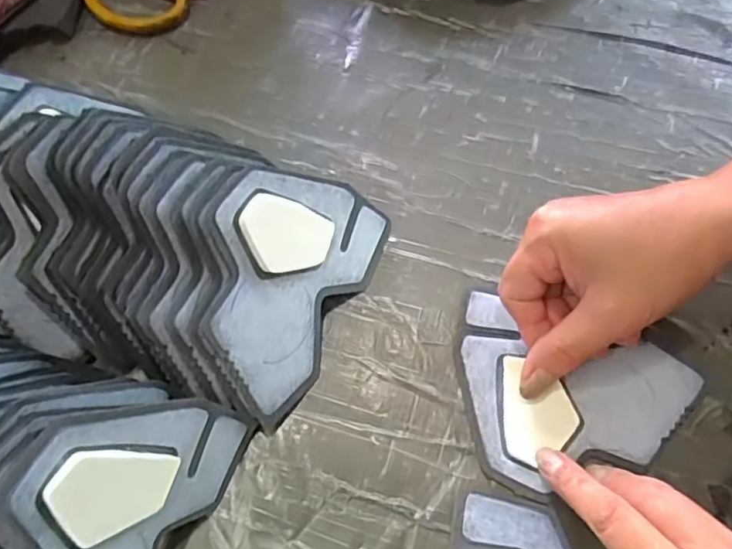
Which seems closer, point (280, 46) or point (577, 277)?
point (577, 277)

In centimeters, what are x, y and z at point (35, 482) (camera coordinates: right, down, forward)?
(-12.1, 7.6, 21.9)

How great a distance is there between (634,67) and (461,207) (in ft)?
0.533

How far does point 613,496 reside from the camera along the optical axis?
253 mm

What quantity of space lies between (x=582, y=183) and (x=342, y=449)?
0.212 m

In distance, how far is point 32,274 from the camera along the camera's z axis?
28.4 cm

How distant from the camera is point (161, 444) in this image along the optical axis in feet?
0.856

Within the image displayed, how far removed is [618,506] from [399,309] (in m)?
0.144

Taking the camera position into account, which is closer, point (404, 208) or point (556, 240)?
point (556, 240)

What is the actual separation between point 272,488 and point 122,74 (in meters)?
0.284

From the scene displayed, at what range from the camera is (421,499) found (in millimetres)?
292

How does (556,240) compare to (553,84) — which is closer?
(556,240)

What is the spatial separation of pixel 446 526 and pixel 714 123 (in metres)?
0.300

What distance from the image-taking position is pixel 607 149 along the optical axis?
371mm

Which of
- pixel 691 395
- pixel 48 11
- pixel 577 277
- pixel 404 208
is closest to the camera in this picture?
pixel 577 277

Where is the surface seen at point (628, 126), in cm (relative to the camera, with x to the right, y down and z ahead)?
(16.8, -9.5, 37.5)

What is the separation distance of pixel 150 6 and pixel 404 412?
1.083ft

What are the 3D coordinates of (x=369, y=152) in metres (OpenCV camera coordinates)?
(0.002, -0.077, 0.370)

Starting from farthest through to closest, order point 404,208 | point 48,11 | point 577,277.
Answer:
point 48,11 → point 404,208 → point 577,277

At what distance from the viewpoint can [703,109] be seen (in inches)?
14.98

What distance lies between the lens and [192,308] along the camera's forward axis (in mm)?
277

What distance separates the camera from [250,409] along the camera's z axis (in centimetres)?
29.4

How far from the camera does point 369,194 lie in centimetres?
36.0
